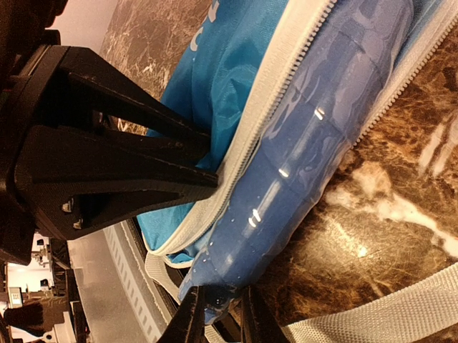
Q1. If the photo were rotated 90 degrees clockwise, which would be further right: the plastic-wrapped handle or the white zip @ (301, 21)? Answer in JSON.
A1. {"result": "the white zip"}

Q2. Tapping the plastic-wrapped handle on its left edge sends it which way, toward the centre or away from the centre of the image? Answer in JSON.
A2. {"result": "away from the centre"}

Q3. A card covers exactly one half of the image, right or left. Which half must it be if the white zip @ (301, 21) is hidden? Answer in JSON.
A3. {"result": "right"}

